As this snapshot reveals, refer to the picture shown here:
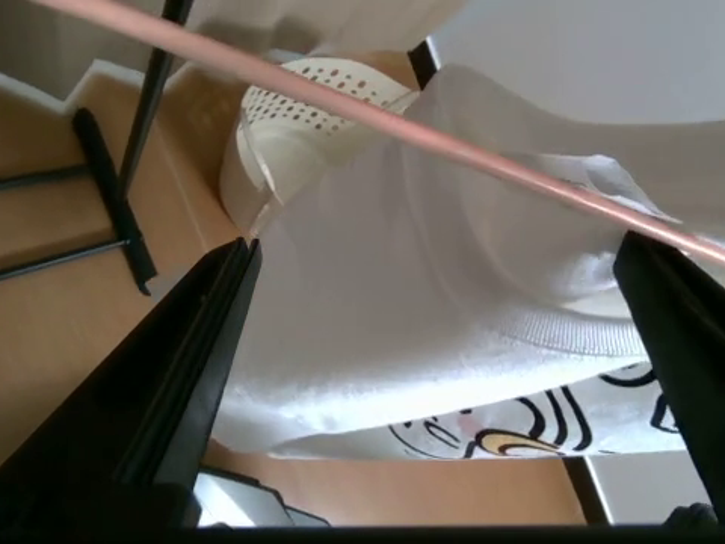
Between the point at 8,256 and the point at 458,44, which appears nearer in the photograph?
the point at 8,256

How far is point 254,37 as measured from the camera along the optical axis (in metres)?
1.00

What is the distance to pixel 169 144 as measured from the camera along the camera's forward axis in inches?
45.24

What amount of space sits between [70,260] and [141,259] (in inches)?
4.86

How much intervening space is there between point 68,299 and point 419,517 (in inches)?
36.94

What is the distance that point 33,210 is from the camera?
984 mm

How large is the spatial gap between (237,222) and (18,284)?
419 millimetres

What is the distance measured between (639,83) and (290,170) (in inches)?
34.16

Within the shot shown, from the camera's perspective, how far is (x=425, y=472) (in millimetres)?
1269

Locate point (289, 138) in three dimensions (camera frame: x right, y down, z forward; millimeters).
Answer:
(-178, -330, 1224)

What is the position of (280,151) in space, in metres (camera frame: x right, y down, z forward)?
(-0.198, -0.293, 1.212)

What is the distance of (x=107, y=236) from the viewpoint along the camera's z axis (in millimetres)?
1035

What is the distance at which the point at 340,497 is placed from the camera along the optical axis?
3.770 ft

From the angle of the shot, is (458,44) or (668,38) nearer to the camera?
(668,38)

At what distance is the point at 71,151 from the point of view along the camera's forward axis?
3.395 feet

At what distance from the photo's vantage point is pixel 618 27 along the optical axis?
1.12 m

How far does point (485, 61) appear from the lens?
1.41m

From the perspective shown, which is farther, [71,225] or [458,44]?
[458,44]

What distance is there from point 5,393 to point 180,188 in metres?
0.51

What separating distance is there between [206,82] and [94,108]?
0.27m

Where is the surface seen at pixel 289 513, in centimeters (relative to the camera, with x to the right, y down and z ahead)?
(-12.7, 42.3, 86.7)
